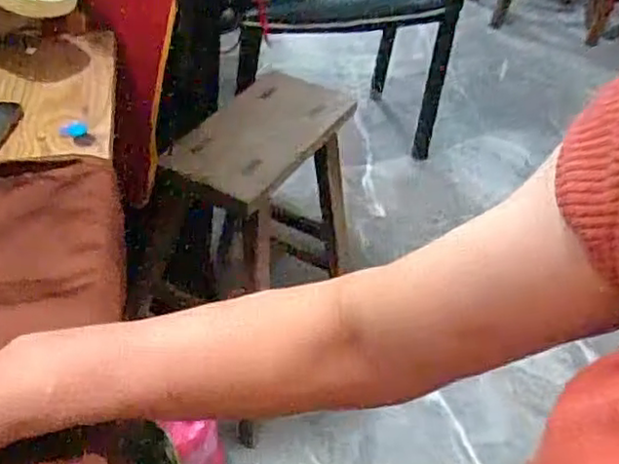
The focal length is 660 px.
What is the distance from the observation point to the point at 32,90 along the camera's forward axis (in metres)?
0.619

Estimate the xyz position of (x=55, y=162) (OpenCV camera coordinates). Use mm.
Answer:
(-217, -58, 528)

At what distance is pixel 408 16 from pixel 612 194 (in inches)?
54.54

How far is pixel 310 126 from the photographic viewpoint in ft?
3.325

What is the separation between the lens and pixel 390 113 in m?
2.097

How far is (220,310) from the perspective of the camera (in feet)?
1.306

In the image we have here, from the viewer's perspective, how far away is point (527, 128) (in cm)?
209.2

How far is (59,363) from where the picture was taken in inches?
13.46

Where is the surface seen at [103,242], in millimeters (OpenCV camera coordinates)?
(-154, 8, 472)

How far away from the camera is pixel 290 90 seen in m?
1.067

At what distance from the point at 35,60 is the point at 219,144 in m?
0.301

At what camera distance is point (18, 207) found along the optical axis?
1.606 feet

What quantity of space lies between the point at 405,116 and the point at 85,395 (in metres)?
1.850

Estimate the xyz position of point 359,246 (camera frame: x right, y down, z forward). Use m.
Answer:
(0.094, 0.027, 1.535)

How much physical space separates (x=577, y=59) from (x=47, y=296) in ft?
8.029

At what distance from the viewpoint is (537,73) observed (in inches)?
95.64
